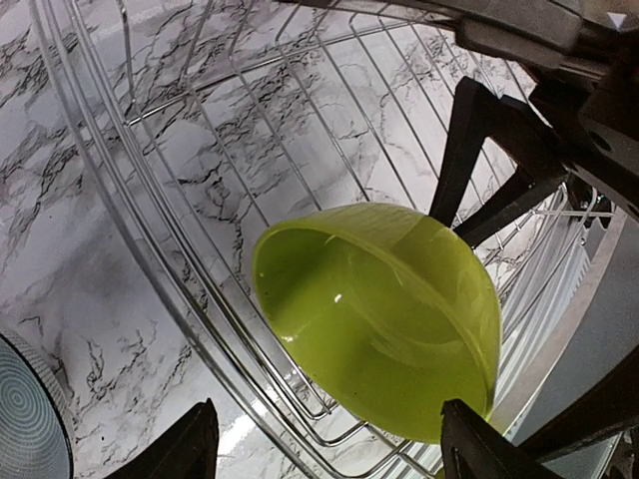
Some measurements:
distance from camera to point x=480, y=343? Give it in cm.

8.7 centimeters or so.

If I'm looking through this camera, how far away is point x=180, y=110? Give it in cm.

About 18.3 centimeters from the camera.

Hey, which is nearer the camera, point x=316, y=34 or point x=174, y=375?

Point x=174, y=375 sits closer.

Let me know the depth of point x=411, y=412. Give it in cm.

Depth: 14.1 centimeters.

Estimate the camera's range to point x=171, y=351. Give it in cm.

Depth: 17.3 centimeters.

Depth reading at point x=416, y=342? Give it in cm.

Its depth is about 15.8 centimeters.

